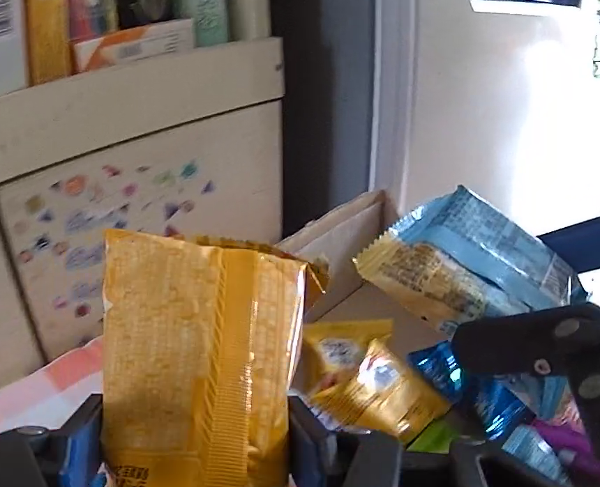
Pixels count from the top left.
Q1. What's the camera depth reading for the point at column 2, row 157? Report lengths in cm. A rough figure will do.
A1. 30 centimetres

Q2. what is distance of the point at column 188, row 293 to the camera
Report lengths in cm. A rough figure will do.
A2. 13 centimetres

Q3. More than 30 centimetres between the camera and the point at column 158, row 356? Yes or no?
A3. no

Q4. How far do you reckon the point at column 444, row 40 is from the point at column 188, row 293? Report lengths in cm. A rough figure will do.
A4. 39 centimetres

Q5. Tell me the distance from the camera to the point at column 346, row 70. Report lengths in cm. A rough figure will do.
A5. 50 centimetres

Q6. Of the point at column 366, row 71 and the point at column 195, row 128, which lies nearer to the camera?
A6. the point at column 195, row 128

